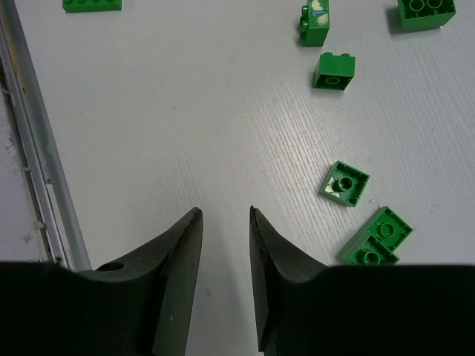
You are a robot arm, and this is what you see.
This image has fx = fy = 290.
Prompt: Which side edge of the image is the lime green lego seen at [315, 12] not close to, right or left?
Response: Left.

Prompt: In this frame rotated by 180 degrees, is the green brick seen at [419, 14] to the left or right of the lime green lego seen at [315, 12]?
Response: Left.

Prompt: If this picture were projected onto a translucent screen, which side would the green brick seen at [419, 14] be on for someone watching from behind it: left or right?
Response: Left.

